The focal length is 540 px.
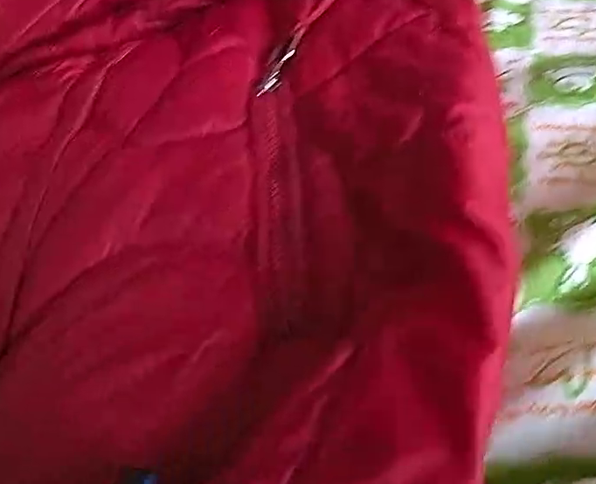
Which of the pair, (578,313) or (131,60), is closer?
(578,313)

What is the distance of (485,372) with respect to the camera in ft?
0.331

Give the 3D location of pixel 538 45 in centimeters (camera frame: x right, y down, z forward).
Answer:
(10.8, -9.4, 21.7)

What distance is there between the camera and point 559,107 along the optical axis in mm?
188

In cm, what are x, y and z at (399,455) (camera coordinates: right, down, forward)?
(1.9, 3.9, 9.2)

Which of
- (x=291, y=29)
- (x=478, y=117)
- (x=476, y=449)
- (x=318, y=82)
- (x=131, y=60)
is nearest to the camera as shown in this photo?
(x=476, y=449)

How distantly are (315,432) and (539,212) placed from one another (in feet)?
0.361

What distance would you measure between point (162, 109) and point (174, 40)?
0.071 m

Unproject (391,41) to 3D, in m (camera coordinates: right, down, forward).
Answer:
(0.036, -0.081, 0.201)

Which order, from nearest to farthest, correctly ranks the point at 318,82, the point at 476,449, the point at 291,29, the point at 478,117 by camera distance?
the point at 476,449 < the point at 478,117 < the point at 318,82 < the point at 291,29

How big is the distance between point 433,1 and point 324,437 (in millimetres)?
190

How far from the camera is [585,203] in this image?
0.160 meters

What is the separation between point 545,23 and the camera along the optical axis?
22.5 cm

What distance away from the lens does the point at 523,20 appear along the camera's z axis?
0.231 metres

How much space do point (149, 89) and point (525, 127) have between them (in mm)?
178

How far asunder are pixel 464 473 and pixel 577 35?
21.2cm

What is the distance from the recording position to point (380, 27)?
0.693 ft

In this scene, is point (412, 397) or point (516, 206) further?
point (516, 206)

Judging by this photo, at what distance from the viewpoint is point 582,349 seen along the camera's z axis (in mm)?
128

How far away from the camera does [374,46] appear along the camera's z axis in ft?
0.670

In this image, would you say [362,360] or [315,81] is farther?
[315,81]

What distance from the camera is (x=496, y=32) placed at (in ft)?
0.758

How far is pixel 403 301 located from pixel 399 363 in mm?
17
